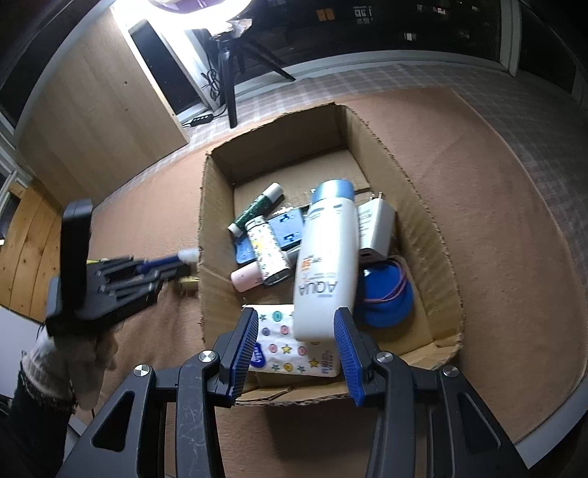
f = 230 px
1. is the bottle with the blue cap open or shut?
shut, cap is on
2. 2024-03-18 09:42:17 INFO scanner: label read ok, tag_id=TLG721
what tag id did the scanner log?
TLG721
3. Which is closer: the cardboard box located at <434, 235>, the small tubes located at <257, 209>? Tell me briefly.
That's the cardboard box.
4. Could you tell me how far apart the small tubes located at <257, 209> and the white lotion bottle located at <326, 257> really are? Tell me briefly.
About 4.3in apart.
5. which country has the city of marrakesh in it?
morocco
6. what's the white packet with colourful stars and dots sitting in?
the brown box
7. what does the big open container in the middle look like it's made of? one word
cardboard
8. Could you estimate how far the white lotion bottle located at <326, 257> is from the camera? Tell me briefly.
5.9in or so.
